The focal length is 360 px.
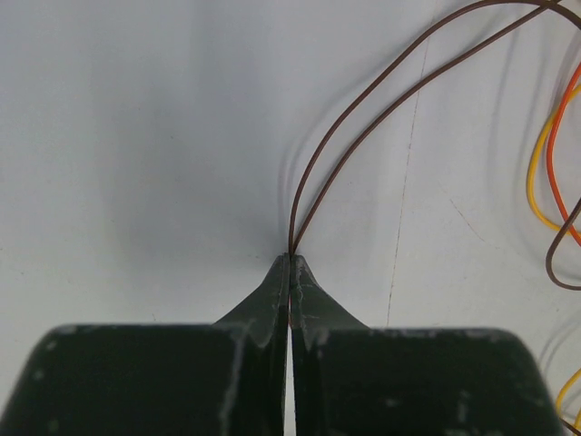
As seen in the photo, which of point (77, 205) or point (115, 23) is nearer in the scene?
point (115, 23)

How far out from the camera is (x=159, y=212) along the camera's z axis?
0.142m

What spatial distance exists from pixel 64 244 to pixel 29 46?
0.075m

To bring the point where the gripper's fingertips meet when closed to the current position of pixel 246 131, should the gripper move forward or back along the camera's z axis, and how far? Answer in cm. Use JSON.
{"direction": "back", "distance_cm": 1.8}

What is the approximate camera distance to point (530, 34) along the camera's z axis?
12.0 centimetres

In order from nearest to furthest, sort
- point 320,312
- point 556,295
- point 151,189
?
point 320,312 < point 151,189 < point 556,295

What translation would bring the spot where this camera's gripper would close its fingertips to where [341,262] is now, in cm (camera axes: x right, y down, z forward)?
(2.2, 0.0, 0.3)

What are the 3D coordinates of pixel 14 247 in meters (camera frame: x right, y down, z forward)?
(-0.117, 0.011, 0.147)

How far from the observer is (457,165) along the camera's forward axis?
13.7 cm

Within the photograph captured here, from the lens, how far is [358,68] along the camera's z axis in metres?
0.123

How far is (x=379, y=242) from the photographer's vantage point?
0.149 m

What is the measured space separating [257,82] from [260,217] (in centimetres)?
5.1

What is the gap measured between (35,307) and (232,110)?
0.415 feet

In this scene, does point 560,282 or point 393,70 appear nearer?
point 393,70

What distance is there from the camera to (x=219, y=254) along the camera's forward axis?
0.491ft

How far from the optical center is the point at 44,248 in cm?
14.8

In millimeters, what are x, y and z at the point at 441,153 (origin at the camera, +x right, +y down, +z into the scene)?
(57, -26, 135)

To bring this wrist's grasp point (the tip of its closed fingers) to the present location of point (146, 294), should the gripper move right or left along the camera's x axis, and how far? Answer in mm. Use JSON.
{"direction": "left", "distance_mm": 63}

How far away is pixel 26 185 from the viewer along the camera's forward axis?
0.137m

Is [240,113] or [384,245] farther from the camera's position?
[384,245]

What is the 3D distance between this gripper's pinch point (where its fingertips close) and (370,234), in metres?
0.036

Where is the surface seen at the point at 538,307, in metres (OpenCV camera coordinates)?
(0.113, 0.040, 0.162)

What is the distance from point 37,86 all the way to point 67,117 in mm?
13

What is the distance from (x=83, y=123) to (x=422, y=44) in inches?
4.88

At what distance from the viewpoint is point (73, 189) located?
0.138 m

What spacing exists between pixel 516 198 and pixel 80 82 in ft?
0.561

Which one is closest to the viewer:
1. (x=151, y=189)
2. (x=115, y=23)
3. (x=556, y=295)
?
(x=115, y=23)
